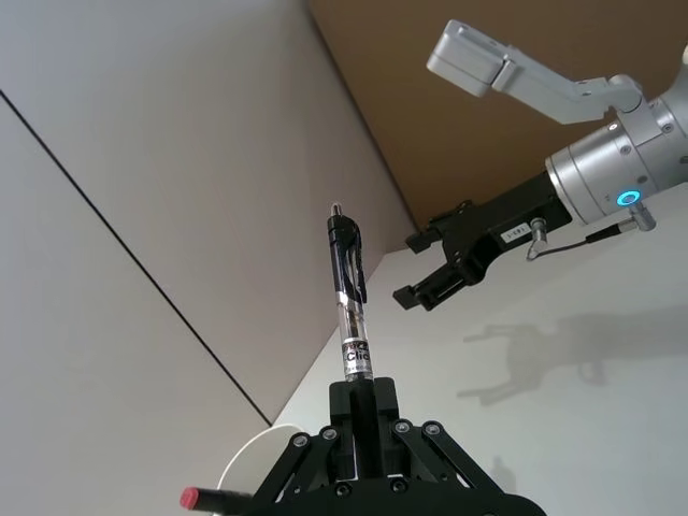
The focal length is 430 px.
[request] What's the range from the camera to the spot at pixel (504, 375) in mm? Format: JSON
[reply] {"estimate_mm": 443}
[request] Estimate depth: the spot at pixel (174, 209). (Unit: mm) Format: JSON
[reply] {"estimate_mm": 525}
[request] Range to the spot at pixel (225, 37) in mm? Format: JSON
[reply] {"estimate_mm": 634}
